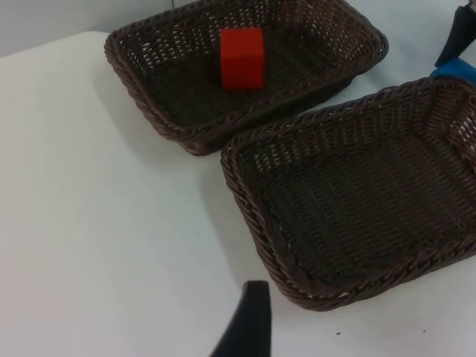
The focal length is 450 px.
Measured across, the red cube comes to 5 cm.
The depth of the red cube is 51 cm.
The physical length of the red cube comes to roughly 7 cm.
